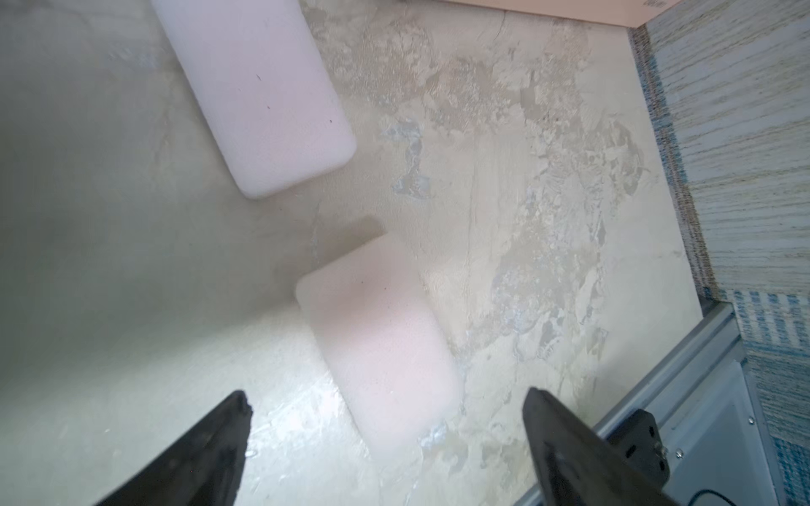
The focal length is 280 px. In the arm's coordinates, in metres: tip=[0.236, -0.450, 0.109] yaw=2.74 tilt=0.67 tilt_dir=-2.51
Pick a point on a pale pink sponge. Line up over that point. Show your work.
Pale pink sponge: pixel (381, 345)
Spot straight below the gripper: (346, 354)
Error right in the picture ≈ 0.019 m
Error up in the picture ≈ 0.003 m
Picture right, in the arm's axes = (cos(yaw), sin(yaw)) = (cos(2.74), sin(2.74)) = (-0.920, 0.391)
Picture up, in the arm's axes = (-sin(yaw), cos(yaw)) = (-0.391, -0.920)
Move = error right × picture right + error up × picture up = 0.019 × (-0.920, 0.391) + 0.003 × (-0.391, -0.920) = (-0.019, 0.005) m
Goal = tip + move = (0.236, -0.450) + (-0.019, 0.005) = (0.217, -0.445) m
Length of the move = √((-0.019)² + 0.005²) = 0.01965 m
Already lined up (within 0.02 m)? 0.01965 < 0.02, so yes
